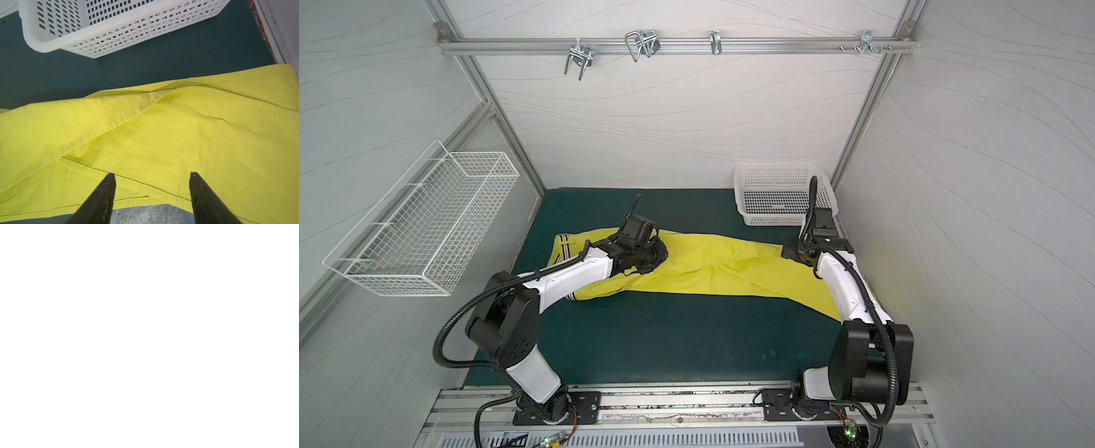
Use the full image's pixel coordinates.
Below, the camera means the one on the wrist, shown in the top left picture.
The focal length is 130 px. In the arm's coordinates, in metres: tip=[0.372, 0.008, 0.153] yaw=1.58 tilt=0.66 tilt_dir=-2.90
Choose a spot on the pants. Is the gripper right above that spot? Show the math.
Pants: pixel (161, 135)
Spot straight below the gripper: (162, 154)
Error right in the image ≈ -0.004 m
Error up in the image ≈ 0.030 m
Image right, in the arm's axes = (cos(yaw), sin(yaw)) = (cos(1.58), sin(1.58)) = (-0.009, 1.000)
Image up, in the arm's axes = (-sin(yaw), cos(yaw)) = (-1.000, -0.009)
Move = error right × image right + error up × image up = -0.004 × (-0.009, 1.000) + 0.030 × (-1.000, -0.009) = (-0.030, -0.004) m
Target = tip + move = (0.372, 0.008) + (-0.030, -0.004) = (0.342, 0.004) m
Length of the move = √((-0.030)² + (-0.004)²) = 0.030 m
Lined up (within 0.02 m)? 0.030 ≥ 0.02, so no
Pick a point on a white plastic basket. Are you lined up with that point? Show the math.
White plastic basket: pixel (122, 38)
Spot straight below the gripper: (162, 154)
Error right in the image ≈ -0.067 m
Error up in the image ≈ 0.190 m
Image right, in the arm's axes = (cos(yaw), sin(yaw)) = (cos(1.58), sin(1.58)) = (-0.009, 1.000)
Image up, in the arm's axes = (-sin(yaw), cos(yaw)) = (-1.000, -0.009)
Move = error right × image right + error up × image up = -0.067 × (-0.009, 1.000) + 0.190 × (-1.000, -0.009) = (-0.189, -0.069) m
Target = tip + move = (0.372, 0.008) + (-0.189, -0.069) = (0.183, -0.061) m
Length of the move = √((-0.189)² + (-0.069)²) = 0.201 m
Lined up (within 0.02 m)? 0.201 ≥ 0.02, so no
